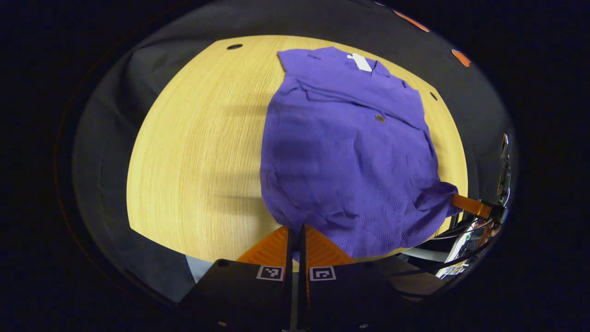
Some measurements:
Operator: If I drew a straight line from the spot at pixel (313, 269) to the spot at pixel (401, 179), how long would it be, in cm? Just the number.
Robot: 24.6
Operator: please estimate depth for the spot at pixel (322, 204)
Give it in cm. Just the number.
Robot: 19.4
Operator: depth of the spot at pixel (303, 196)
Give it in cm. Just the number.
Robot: 19.8
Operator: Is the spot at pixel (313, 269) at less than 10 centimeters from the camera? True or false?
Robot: True
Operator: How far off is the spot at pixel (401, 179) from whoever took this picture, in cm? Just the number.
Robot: 22.1
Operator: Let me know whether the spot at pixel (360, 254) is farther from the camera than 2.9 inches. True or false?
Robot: True
